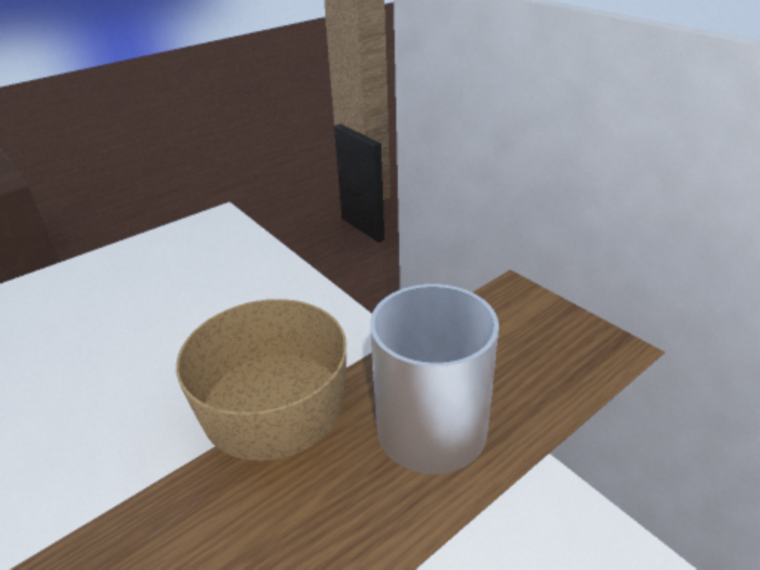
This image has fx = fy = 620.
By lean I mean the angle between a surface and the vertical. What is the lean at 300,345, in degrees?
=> 8
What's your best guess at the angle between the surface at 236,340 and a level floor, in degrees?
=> 83
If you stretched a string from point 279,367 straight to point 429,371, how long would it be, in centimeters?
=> 24
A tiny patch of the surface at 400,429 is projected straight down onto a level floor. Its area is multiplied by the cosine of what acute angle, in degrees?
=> 90
